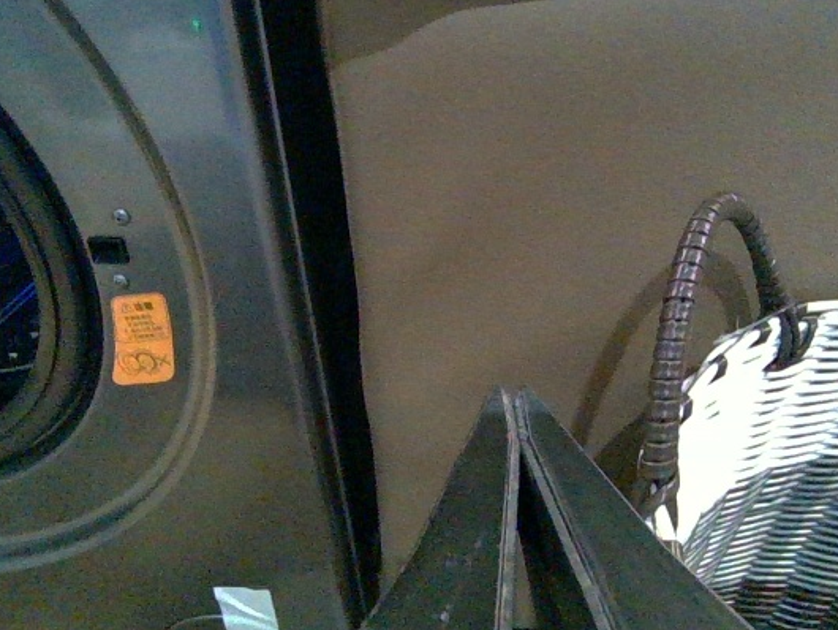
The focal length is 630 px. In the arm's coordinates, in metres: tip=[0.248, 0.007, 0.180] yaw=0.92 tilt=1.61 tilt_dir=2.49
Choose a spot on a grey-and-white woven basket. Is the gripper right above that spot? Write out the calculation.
Grey-and-white woven basket: at (834, 497)
Where the gripper would land: (492, 400)
Offset right in the image ~ 0.041 m
Offset up in the image ~ -0.024 m
Image right, in the arm's axes = (cos(yaw), sin(yaw)) = (cos(0.92), sin(0.92)) = (0.606, 0.796)
Image up, in the arm's axes = (-sin(yaw), cos(yaw)) = (-0.796, 0.606)
Move = offset right * image right + offset up * image up = 0.041 * (0.606, 0.796) + (-0.024) * (-0.796, 0.606) = (0.044, 0.018) m
Goal = tip + move = (0.248, 0.007) + (0.044, 0.018) = (0.292, 0.025) m
Distance to move = sqrt(0.044**2 + 0.018**2) = 0.048 m
Lined up (within 0.02 m)? 0.048 >= 0.02, so no
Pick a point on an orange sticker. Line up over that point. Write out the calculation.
Orange sticker: at (146, 350)
Where the gripper would land: (492, 400)
Offset right in the image ~ -0.172 m
Offset up in the image ~ 0.197 m
Image right, in the arm's axes = (cos(yaw), sin(yaw)) = (cos(0.92), sin(0.92)) = (0.606, 0.796)
Image up, in the arm's axes = (-sin(yaw), cos(yaw)) = (-0.796, 0.606)
Move = offset right * image right + offset up * image up = -0.172 * (0.606, 0.796) + 0.197 * (-0.796, 0.606) = (-0.261, -0.018) m
Goal = tip + move = (0.248, 0.007) + (-0.261, -0.018) = (-0.013, -0.011) m
Distance to move = sqrt((-0.261)**2 + (-0.018)**2) = 0.262 m
Lined up already (within 0.02 m)? 0.262 >= 0.02, so no
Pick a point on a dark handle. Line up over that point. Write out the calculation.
Dark handle: at (658, 453)
Where the gripper would land: (492, 400)
Offset right in the image ~ 0.059 m
Offset up in the image ~ 0.071 m (as if seen from straight overhead; perspective puts the point's pixel below the landing spot)
Image right, in the arm's axes = (cos(yaw), sin(yaw)) = (cos(0.92), sin(0.92)) = (0.606, 0.796)
Image up, in the arm's axes = (-sin(yaw), cos(yaw)) = (-0.796, 0.606)
Move = offset right * image right + offset up * image up = 0.059 * (0.606, 0.796) + 0.071 * (-0.796, 0.606) = (-0.021, 0.090) m
Goal = tip + move = (0.248, 0.007) + (-0.021, 0.090) = (0.227, 0.097) m
Distance to move = sqrt((-0.021)**2 + 0.090**2) = 0.092 m
Lined up already (within 0.02 m)? 0.092 >= 0.02, so no
